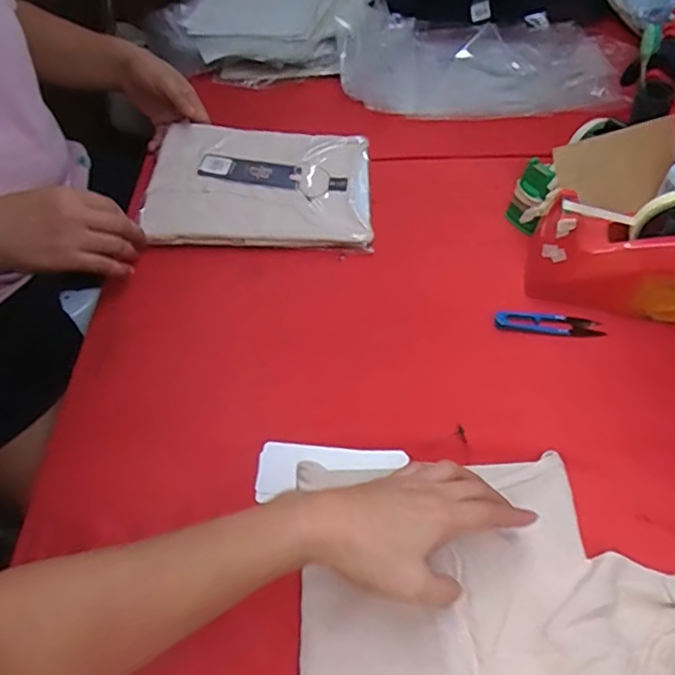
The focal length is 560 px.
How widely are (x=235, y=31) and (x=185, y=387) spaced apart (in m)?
0.669

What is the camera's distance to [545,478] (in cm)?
43.8

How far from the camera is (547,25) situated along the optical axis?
3.189 feet

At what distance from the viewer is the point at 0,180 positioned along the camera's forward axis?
631 mm

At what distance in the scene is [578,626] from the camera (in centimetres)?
36.8

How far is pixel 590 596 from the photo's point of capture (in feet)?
1.249

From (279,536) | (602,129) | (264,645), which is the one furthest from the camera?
(602,129)

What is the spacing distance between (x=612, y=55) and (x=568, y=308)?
0.561m

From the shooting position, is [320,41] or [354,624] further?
[320,41]

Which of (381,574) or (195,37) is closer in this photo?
(381,574)

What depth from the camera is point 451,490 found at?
377mm

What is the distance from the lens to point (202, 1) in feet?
3.211

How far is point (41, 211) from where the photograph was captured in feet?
1.688

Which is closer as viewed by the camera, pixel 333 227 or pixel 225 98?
pixel 333 227

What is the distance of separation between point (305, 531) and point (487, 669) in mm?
152

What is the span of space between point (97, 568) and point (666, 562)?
0.386m

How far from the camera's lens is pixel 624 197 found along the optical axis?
23.80 inches

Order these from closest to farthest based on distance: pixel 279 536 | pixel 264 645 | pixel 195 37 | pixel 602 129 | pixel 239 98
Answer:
1. pixel 279 536
2. pixel 264 645
3. pixel 602 129
4. pixel 239 98
5. pixel 195 37

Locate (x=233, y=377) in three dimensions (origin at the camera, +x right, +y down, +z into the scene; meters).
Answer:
(-0.121, 0.046, 0.655)

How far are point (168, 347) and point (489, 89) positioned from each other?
601 mm

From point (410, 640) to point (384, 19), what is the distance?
855 millimetres

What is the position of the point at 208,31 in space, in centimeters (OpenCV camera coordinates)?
(-21.8, -51.9, 95.5)

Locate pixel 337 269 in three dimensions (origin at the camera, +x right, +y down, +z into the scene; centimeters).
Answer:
(0.0, -7.5, 62.6)
